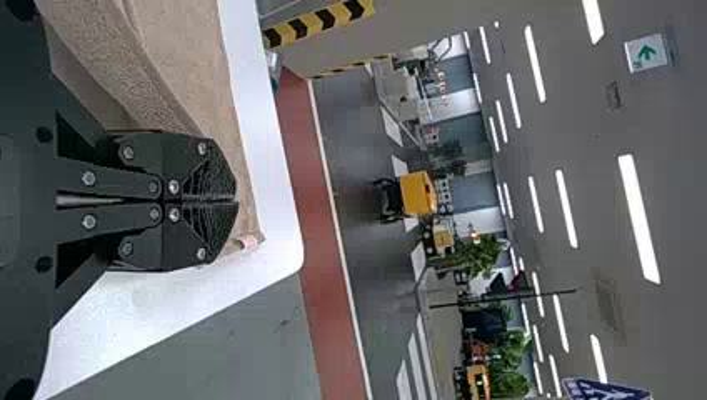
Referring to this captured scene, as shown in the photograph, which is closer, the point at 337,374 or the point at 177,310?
the point at 177,310

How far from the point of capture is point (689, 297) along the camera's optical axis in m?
2.945

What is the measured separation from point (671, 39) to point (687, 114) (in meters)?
0.539

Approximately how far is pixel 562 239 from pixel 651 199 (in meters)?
3.482

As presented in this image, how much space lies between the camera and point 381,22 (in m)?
2.356

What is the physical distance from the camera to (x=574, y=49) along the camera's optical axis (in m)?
4.244

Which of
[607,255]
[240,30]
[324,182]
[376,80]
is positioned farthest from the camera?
[376,80]

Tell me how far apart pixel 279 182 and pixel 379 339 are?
136.53 inches

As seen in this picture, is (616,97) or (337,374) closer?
(337,374)

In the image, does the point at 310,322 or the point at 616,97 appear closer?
the point at 310,322

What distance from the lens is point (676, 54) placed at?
2.495 meters

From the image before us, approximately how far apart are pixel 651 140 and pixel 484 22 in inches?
69.71

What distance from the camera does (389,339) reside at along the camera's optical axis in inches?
160.02

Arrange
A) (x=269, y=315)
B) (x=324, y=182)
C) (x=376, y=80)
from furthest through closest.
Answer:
(x=376, y=80) > (x=324, y=182) > (x=269, y=315)

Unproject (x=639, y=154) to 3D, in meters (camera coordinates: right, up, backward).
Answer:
(2.532, 0.401, -3.237)

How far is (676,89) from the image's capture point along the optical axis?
257.3 cm

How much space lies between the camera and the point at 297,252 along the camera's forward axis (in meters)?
0.581

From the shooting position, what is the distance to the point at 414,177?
15.760ft

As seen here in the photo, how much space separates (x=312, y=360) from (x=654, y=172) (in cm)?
318.6

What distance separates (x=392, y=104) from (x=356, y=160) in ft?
12.203

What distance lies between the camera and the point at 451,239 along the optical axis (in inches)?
339.41

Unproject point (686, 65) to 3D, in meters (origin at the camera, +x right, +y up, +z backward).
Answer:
(2.214, 0.899, -2.434)

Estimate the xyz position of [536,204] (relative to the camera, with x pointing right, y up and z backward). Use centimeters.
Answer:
(393.8, -12.7, -802.0)
